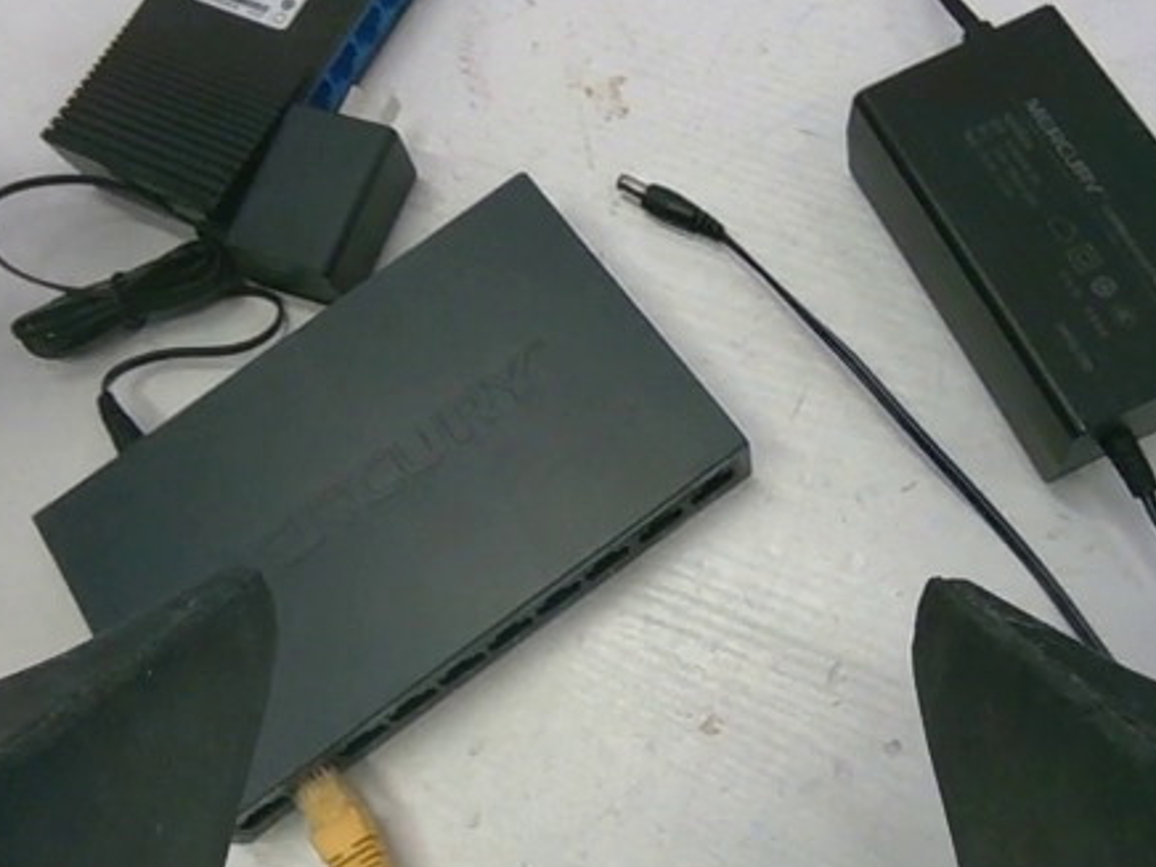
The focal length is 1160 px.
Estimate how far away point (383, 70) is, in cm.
36.0
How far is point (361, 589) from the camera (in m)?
0.277
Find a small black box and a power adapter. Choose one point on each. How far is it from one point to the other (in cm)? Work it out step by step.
Small black box: at (470, 438), depth ≈ 28.6 cm
Power adapter: at (1112, 311), depth ≈ 26.0 cm
Offset across the image ≈ 15.1 cm
Depth offset = 28.6 − 26.0 = 2.6 cm
Total distance = √(offset across the image² + depth offset²) = √(15.1² + 2.6²) = 15.3 cm
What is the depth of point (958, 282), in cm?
27.9
